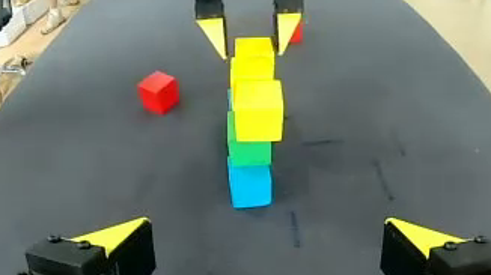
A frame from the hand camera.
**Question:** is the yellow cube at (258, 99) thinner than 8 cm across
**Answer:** Yes.

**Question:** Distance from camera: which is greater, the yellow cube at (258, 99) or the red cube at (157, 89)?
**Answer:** The red cube.

